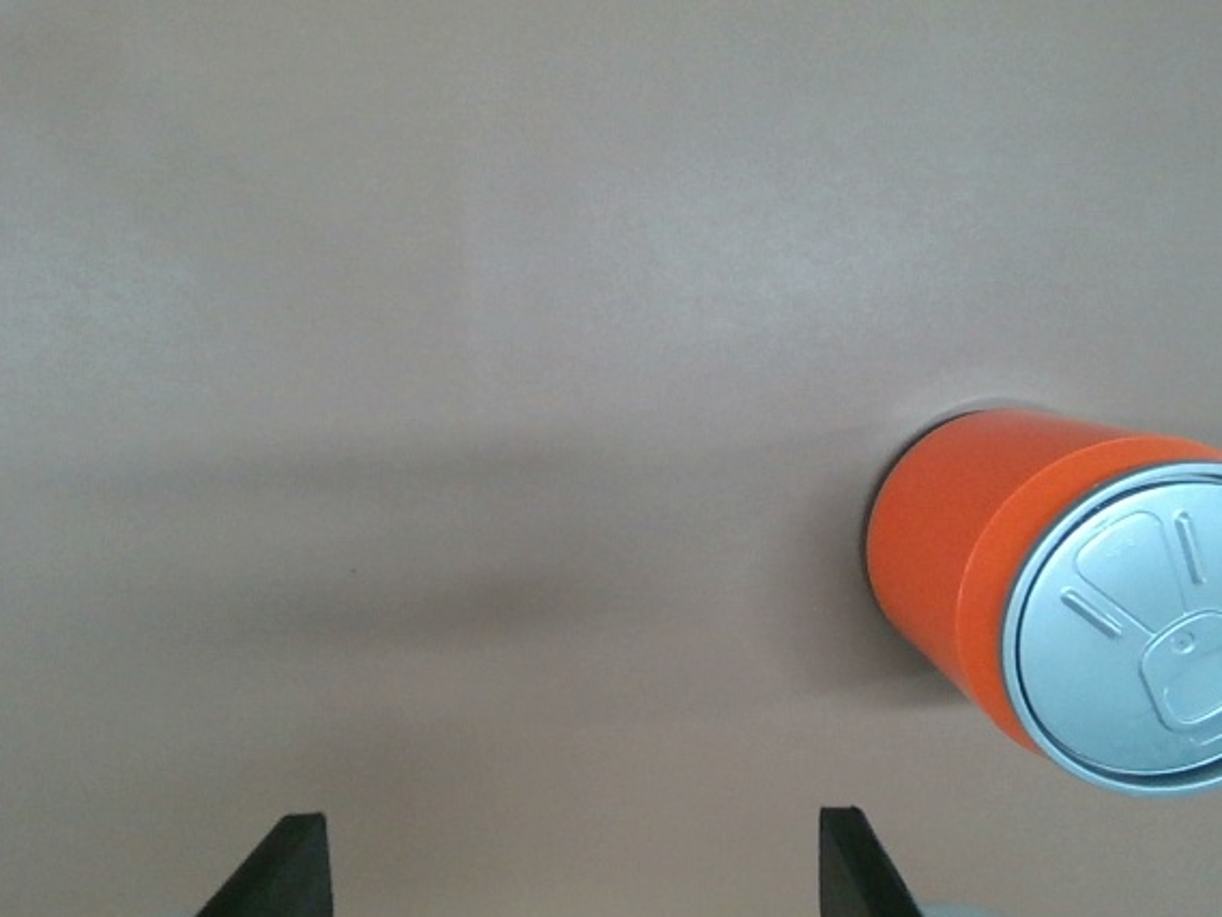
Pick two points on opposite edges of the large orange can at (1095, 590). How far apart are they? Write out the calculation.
Actual size: about 16.8 cm
Edges: (1063, 765), (1126, 430)
Size in the image = sqrt((1126 - 1063)^2 + (765 - 430)^2) = 341 px
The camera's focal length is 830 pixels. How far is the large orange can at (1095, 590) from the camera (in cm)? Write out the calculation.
Distance from the camera = focal length * actual size / size in the image = 830 * 16.8 / 341 = 40.9 cm
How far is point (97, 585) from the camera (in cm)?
58.9
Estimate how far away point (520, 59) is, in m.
0.520
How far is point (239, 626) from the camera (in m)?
0.597
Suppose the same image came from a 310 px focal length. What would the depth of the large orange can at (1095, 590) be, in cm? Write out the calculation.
Distance from the camera = focal length * actual size / size in the image = 310 * 16.8 / 341 = 15.3 cm
